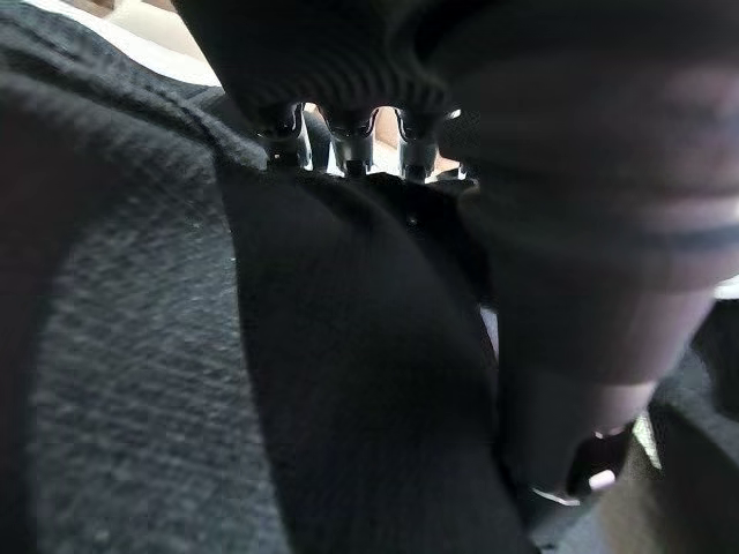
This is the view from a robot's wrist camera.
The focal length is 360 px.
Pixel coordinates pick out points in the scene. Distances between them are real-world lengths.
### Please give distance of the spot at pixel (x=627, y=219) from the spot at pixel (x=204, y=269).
roughly 7.6 cm

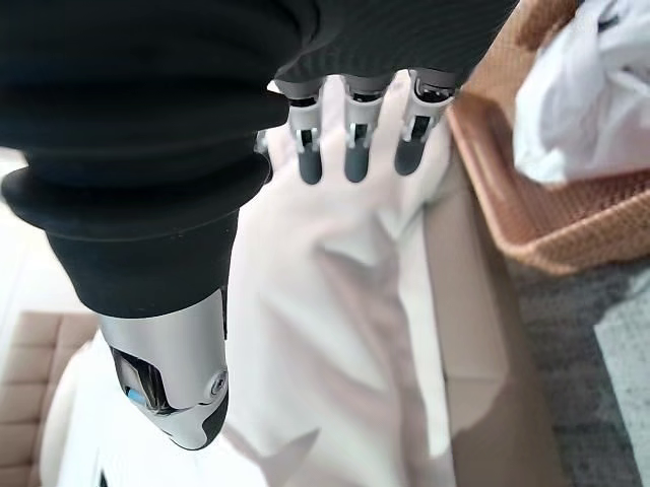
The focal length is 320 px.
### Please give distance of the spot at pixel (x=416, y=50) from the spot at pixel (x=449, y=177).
roughly 37.1 cm

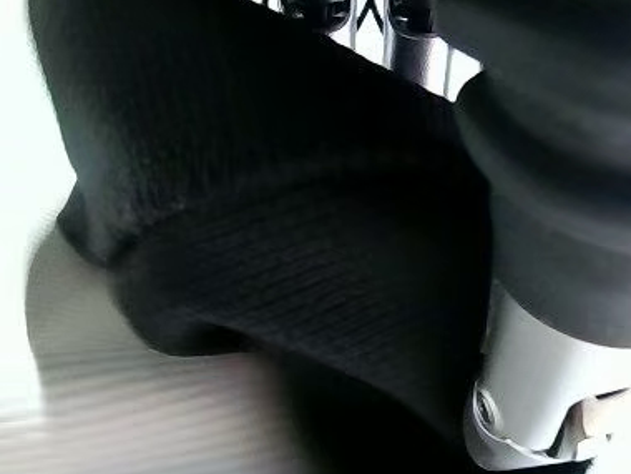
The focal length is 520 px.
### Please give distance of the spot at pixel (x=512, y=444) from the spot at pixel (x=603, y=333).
roughly 2.3 cm

